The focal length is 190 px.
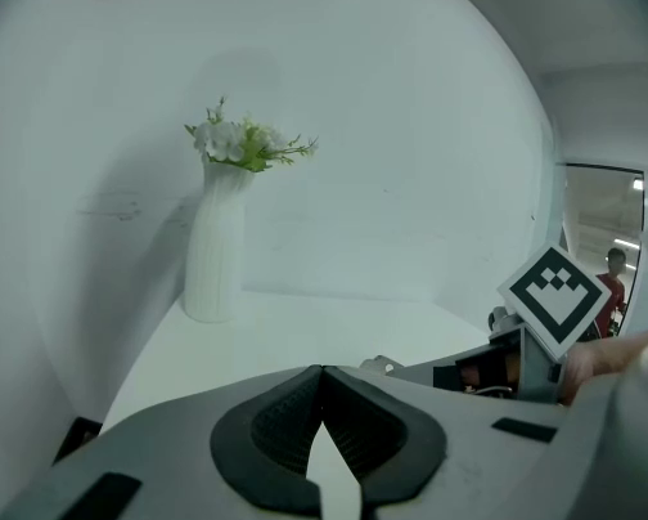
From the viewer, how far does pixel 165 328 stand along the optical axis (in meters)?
0.226

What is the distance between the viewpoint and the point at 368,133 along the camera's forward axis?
438mm

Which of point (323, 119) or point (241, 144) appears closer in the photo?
point (241, 144)

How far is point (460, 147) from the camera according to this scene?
561mm

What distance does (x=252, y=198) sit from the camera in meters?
0.383

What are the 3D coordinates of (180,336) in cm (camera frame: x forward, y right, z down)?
(22.6, -20.4, 10.7)

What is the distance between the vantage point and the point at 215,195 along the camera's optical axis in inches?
9.54

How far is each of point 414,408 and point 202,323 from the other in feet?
1.013

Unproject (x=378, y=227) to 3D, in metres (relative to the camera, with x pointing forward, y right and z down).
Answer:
(0.507, 0.146, -0.089)

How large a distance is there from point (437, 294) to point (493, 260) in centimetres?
44.8

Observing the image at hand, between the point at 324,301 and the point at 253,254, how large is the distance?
8.02 inches

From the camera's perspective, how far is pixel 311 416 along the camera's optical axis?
8.4 cm

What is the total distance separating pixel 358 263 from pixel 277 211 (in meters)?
0.244

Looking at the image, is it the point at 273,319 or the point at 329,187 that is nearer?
the point at 273,319

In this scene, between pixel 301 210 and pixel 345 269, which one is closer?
pixel 301 210

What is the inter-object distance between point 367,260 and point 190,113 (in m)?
0.534

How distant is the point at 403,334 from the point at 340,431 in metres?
0.371

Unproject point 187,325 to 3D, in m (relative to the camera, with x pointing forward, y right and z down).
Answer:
(0.250, -0.210, 0.098)

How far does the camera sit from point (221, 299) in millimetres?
272

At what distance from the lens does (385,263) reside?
0.541m

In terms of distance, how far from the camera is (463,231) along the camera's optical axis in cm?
64.8

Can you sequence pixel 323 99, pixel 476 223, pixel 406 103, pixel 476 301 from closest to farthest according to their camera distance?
pixel 323 99 → pixel 406 103 → pixel 476 223 → pixel 476 301

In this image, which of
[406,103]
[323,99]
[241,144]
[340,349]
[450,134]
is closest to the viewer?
[241,144]
